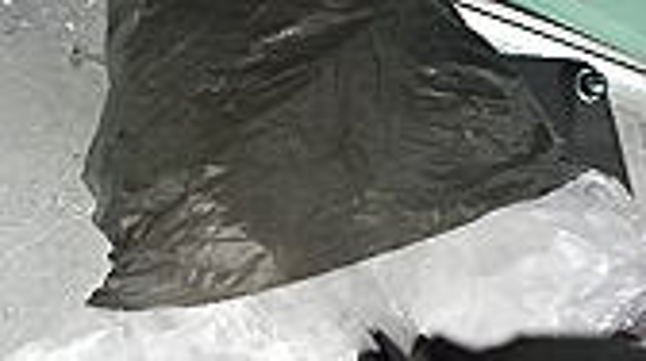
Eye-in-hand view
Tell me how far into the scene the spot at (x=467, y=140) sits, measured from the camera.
150 mm.

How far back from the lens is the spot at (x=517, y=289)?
141 mm.

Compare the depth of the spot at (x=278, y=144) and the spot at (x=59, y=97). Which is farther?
The spot at (x=59, y=97).

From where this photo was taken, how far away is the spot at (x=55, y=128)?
561 mm.

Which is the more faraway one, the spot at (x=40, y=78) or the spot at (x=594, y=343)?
The spot at (x=40, y=78).

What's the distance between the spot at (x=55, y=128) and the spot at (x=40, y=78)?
81 mm.

